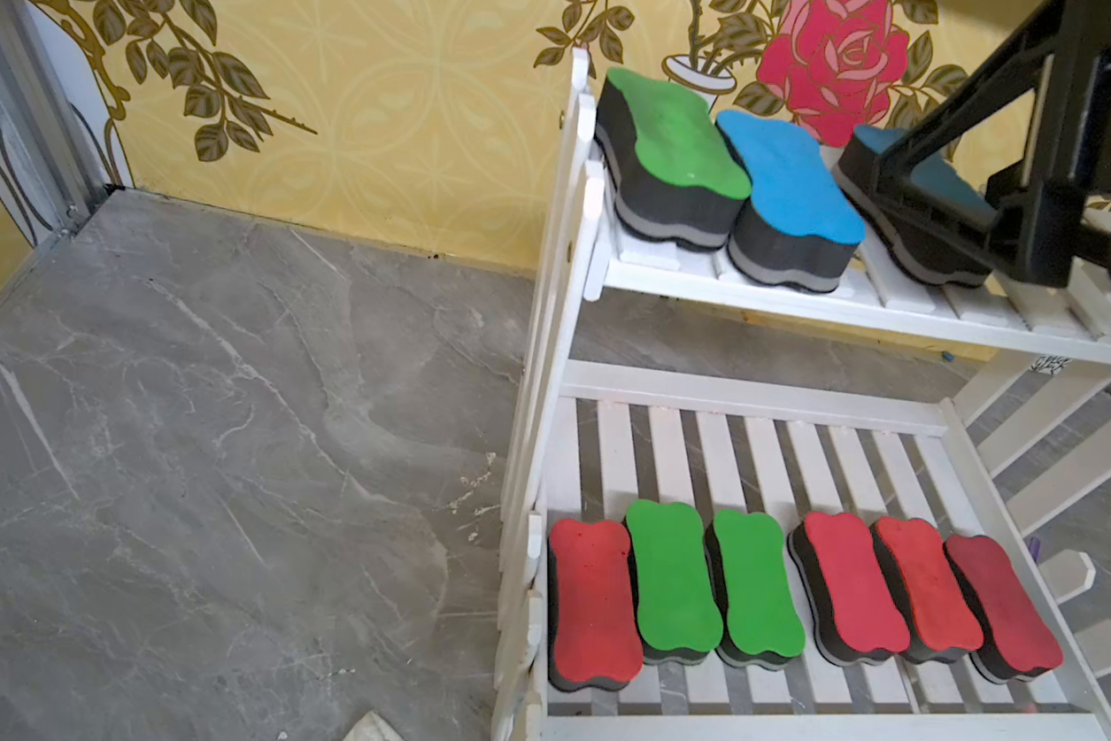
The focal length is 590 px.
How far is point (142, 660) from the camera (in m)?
0.338
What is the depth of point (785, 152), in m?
0.204
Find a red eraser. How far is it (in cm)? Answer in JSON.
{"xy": [592, 612], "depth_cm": 25.0}
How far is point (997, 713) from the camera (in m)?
0.294
